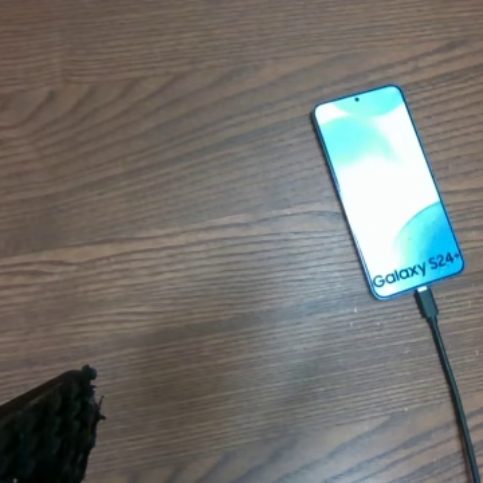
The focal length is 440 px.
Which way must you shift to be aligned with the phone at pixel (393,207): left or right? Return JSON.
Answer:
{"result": "right"}
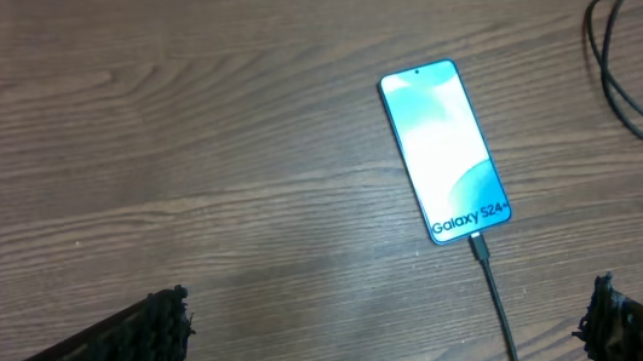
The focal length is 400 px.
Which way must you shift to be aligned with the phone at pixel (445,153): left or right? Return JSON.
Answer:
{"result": "right"}
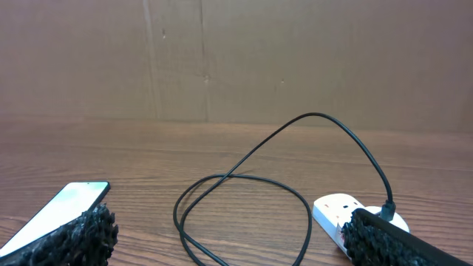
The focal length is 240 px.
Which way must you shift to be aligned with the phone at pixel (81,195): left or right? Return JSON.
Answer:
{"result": "left"}
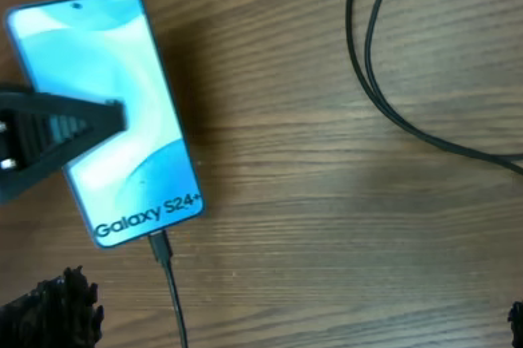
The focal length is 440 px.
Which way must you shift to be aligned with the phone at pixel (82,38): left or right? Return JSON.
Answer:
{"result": "left"}
